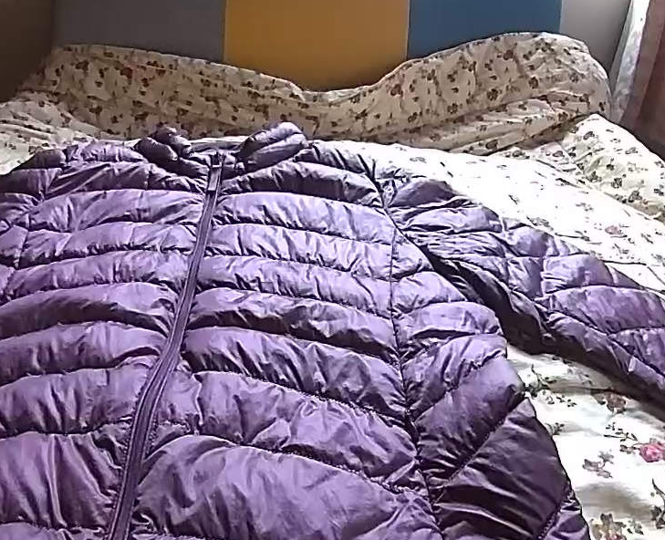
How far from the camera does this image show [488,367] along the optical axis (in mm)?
310

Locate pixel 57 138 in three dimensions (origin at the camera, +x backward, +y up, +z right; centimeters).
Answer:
(-88.4, 25.5, -47.1)

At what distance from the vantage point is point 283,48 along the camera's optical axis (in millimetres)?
1137

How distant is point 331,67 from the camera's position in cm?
116.3

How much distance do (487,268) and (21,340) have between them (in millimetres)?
347

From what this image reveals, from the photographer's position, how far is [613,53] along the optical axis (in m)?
1.455

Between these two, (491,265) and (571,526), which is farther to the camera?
(491,265)

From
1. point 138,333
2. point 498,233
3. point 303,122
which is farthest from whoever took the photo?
point 303,122

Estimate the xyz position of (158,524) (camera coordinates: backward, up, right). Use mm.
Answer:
(-217, -107, -78)

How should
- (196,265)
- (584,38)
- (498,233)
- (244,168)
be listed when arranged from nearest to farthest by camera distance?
1. (196,265)
2. (498,233)
3. (244,168)
4. (584,38)

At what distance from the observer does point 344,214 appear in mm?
517

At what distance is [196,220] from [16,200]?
0.178 metres

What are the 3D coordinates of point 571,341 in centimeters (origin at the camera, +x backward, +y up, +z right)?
(-39.0, -4.7, 17.8)

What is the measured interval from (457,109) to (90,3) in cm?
84.0

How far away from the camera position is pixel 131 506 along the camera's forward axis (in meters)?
0.223

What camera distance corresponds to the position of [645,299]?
45.1 centimetres

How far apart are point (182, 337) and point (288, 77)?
0.925 metres

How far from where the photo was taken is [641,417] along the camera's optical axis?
34.9cm

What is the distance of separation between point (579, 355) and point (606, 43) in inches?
56.68

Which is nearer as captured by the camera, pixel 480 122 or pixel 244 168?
pixel 244 168

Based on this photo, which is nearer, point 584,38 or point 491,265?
point 491,265

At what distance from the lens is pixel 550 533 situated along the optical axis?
0.731 ft

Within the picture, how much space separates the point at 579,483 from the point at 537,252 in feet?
0.831
